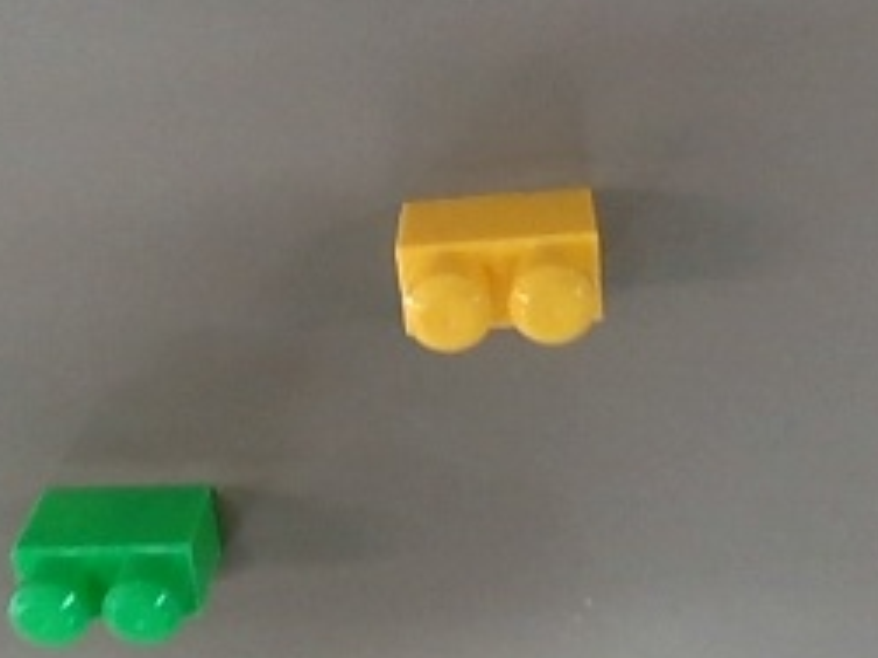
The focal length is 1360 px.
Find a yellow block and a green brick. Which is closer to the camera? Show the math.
Yellow block: at (501, 271), depth ≈ 41.4 cm
Green brick: at (120, 565), depth ≈ 46.5 cm
Compare the depths: 41.4 < 46.5
Answer: yellow block
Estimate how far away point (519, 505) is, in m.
0.50
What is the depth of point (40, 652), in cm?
52.8
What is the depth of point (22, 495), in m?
0.50
